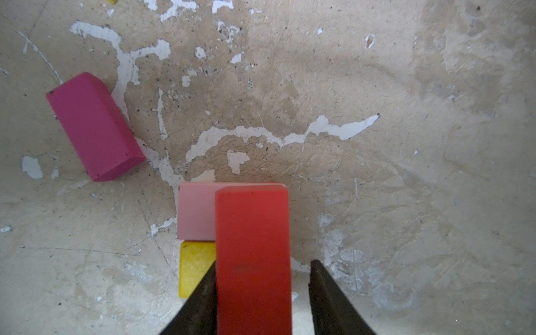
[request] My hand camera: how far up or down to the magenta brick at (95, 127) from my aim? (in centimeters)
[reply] 5.5 cm up.
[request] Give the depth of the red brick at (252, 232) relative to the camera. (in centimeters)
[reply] 7.0 cm.
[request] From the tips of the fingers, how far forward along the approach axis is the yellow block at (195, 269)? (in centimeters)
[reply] 0.6 cm.
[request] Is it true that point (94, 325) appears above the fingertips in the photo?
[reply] No.
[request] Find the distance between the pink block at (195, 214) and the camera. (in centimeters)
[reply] 10.3 cm.
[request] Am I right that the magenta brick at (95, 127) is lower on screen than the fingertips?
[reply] No.
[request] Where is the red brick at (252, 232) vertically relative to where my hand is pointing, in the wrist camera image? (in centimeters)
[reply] 3.5 cm up.
